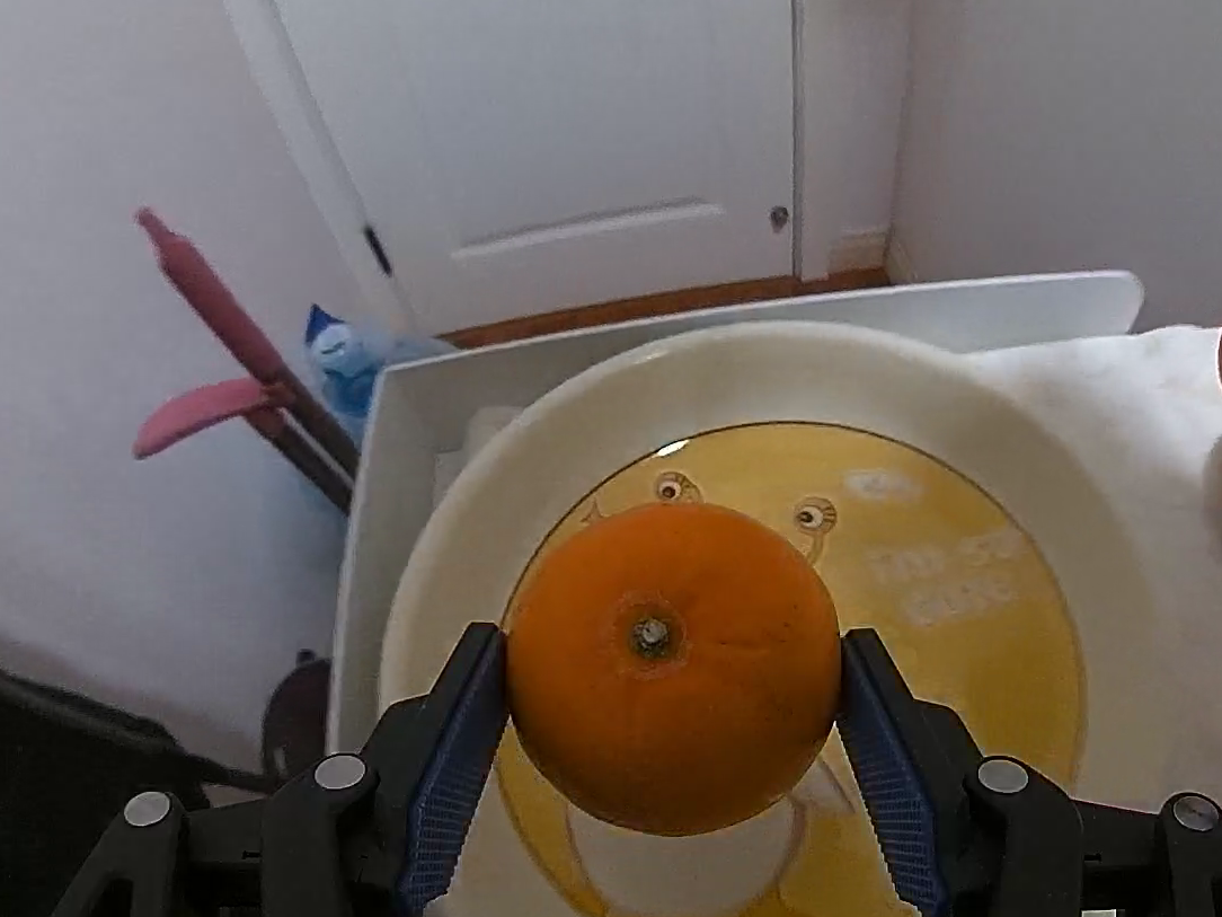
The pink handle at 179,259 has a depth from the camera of 24.0 cm.
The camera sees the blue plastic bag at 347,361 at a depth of 66.2 cm.
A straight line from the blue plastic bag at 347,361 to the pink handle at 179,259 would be 44.0 cm long.
